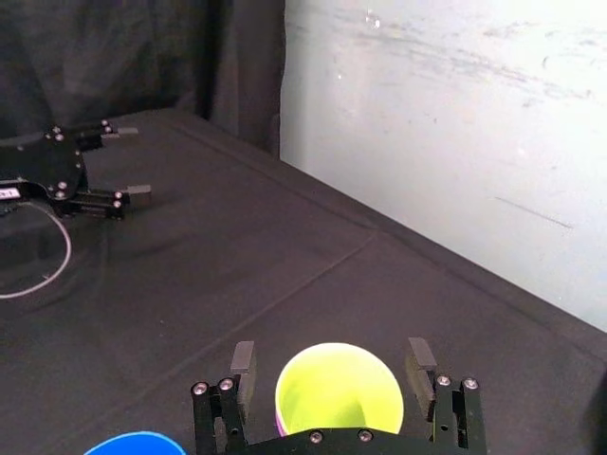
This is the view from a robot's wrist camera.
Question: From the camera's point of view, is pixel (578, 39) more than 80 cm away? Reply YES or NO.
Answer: NO

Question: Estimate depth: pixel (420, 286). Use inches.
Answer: 15.1 in or so.

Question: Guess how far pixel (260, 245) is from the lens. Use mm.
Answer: Around 429 mm.

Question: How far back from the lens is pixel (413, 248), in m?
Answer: Approximately 0.431 m.

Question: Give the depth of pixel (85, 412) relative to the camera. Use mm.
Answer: Close to 266 mm.

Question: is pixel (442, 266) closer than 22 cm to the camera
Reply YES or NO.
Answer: NO

